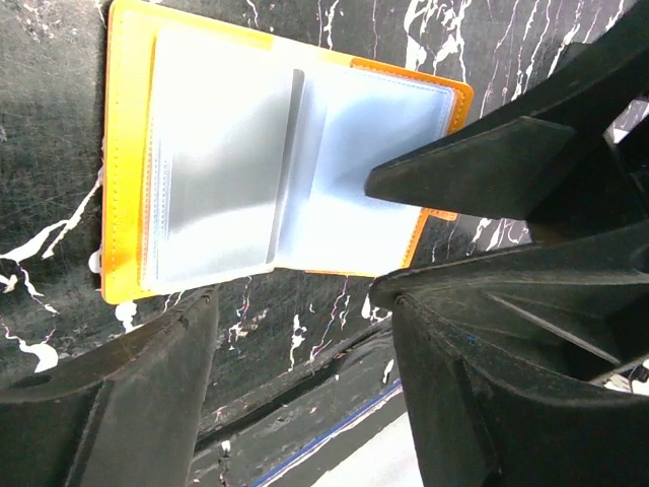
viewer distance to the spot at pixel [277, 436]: 12.1in.
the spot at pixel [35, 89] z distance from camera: 4.9in.
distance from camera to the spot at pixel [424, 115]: 8.3in.
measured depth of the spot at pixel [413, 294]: 5.6in.
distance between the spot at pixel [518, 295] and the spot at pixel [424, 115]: 4.2in.
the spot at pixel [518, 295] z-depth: 5.5in.
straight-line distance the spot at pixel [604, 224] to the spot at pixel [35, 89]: 7.6in.
